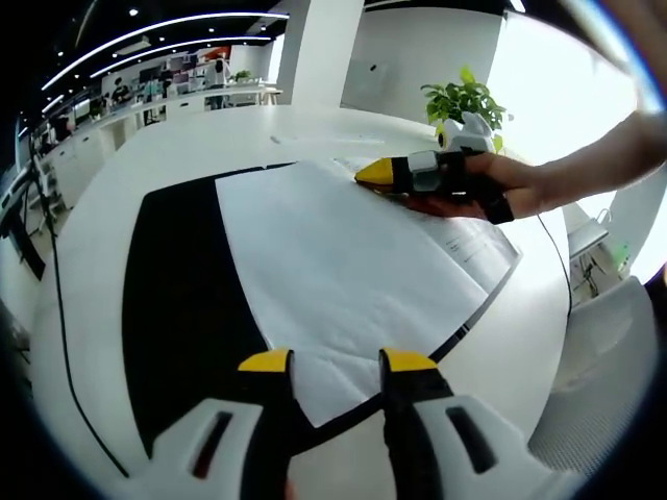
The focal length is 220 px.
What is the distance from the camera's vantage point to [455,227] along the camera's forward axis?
0.820ft

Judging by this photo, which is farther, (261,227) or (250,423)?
(261,227)

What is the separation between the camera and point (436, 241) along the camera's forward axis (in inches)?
8.68

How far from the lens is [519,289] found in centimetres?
20.7

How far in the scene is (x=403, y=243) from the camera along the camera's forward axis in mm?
210

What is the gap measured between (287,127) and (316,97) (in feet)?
8.202

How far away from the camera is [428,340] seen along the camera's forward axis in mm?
141

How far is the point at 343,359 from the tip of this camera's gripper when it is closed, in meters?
0.014

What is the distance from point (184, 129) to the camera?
45.0 cm

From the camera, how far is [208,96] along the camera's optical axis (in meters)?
1.471

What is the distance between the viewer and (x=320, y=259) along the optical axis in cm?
18.2

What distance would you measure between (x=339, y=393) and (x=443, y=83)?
9.776ft

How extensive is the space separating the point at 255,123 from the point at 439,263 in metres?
0.583

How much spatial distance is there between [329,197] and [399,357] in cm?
19.9

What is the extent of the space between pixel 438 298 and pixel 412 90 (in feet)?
9.978

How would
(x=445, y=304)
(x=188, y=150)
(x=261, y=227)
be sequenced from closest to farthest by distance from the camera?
(x=445, y=304), (x=261, y=227), (x=188, y=150)

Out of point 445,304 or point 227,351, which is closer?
point 227,351

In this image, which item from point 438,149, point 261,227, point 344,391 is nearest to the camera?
point 344,391

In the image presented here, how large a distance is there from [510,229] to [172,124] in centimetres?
100.9

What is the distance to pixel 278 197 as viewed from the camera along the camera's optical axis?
0.792ft

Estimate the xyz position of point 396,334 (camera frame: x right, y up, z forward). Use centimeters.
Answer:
(4.2, -5.9, 14.2)

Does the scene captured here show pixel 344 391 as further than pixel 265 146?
No

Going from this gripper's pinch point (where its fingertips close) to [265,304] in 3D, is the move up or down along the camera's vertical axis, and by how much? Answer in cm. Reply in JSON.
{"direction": "up", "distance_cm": 2.1}

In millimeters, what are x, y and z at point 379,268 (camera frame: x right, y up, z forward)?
(37, -15, 183)

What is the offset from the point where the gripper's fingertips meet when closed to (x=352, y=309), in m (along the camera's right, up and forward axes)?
(0.008, 0.016, 0.036)

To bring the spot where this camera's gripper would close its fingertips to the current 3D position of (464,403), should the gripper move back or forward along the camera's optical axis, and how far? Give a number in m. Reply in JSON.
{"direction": "back", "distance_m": 0.066}

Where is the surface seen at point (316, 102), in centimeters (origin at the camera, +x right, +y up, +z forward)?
(-26.2, 193.8, 240.5)
